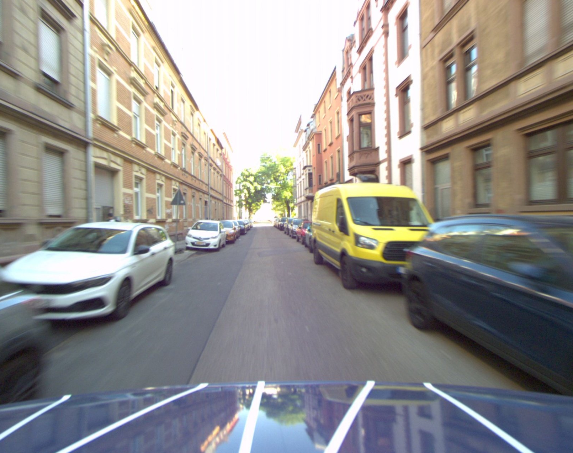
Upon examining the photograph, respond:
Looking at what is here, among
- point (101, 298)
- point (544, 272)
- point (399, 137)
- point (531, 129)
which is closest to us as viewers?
point (544, 272)

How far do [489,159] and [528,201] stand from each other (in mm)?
2487

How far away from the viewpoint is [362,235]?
6715 mm

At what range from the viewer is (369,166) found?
59.2 feet

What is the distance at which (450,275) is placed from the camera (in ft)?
12.6

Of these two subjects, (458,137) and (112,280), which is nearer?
(112,280)

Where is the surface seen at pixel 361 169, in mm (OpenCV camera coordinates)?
(4051, -3151, 18318)

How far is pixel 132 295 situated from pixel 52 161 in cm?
581

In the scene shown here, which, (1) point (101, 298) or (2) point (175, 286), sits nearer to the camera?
(1) point (101, 298)

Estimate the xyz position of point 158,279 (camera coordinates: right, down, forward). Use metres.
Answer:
(-2.83, 1.17, 6.92)

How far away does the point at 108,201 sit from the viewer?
12266 mm

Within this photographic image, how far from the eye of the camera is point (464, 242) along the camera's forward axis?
394 centimetres

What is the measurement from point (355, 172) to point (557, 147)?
11.4m

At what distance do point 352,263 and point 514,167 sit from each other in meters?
5.38

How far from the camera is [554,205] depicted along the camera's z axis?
7.88 m

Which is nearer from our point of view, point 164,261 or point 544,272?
point 544,272

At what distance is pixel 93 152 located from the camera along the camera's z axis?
10269 mm

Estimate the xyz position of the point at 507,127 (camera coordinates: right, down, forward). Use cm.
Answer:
(567, -256, 884)

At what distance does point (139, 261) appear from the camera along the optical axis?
5.60 metres

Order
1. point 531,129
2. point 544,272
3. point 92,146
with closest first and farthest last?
1. point 544,272
2. point 531,129
3. point 92,146

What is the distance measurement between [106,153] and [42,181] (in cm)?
332

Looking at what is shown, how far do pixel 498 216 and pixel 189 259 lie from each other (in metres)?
10.8

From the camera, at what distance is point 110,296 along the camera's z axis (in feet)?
15.3
